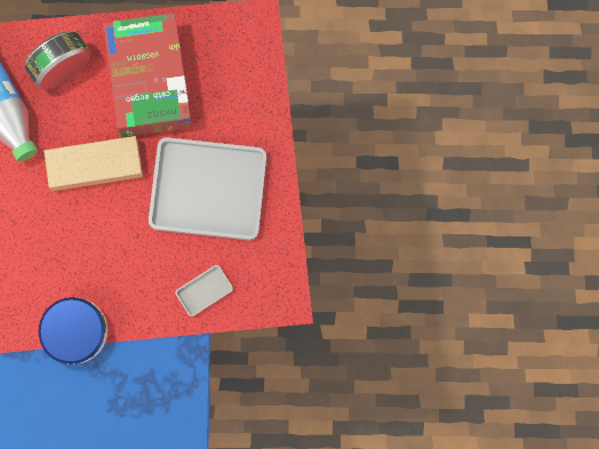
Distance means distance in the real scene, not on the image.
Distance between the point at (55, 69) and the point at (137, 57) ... 4.2 inches
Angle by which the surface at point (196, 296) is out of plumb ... 90°
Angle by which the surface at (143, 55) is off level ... 0°
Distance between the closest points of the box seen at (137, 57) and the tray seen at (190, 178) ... 0.5 inches
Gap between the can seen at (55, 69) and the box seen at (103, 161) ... 3.2 inches
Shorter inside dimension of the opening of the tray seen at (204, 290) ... 1.4 inches
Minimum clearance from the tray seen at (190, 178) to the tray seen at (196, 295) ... 1.5 inches
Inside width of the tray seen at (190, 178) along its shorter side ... 4.5 inches
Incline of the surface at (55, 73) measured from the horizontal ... 89°
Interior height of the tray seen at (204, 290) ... 0.4 inches
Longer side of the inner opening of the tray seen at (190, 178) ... 5.4 inches
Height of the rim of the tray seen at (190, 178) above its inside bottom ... 0.5 inches
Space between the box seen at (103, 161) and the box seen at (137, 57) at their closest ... 0.3 inches
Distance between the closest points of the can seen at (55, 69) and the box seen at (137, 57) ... 0.9 inches
